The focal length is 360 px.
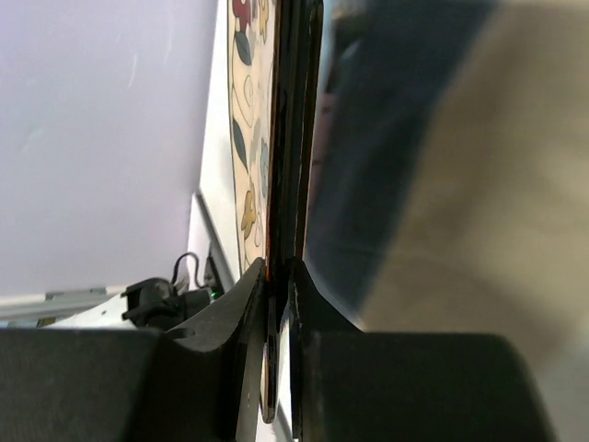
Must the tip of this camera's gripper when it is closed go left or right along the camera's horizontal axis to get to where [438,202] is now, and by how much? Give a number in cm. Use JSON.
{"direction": "right", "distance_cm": 8.5}

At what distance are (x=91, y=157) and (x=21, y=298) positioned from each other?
1.311 feet

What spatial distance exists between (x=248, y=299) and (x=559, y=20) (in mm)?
157

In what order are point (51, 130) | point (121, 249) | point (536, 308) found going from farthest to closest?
1. point (121, 249)
2. point (51, 130)
3. point (536, 308)

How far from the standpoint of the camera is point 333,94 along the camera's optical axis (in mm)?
296

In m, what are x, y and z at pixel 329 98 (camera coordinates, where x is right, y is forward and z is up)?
(0.029, 0.302, 0.108)

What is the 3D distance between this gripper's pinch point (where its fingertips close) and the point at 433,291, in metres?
0.100

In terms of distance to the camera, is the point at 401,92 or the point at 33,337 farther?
the point at 401,92

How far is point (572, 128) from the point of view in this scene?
13.5 cm

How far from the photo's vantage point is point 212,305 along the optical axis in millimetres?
94

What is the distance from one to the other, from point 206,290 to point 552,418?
577 millimetres

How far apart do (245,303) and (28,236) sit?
0.867 meters

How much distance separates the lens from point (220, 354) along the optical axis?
0.163 feet

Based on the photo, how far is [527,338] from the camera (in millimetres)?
154

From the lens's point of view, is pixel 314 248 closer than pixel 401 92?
No

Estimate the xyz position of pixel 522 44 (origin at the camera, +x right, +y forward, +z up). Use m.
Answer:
(0.096, 0.151, 0.077)

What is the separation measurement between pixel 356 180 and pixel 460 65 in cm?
10.8

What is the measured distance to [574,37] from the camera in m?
0.134

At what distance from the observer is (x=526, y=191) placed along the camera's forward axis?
152 millimetres

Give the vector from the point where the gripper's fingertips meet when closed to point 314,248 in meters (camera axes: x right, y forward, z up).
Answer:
(0.024, 0.185, -0.003)

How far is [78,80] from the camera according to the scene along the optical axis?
2.088 ft

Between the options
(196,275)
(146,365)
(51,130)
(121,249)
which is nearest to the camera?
(146,365)

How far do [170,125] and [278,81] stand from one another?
707 millimetres

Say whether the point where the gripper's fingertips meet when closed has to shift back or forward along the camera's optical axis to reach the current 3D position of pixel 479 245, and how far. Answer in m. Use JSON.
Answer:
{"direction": "forward", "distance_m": 0.025}

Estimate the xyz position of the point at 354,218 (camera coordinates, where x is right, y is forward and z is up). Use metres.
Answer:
(0.045, 0.274, 0.006)

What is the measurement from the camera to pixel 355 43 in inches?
10.45

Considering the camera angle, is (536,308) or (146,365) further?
(536,308)
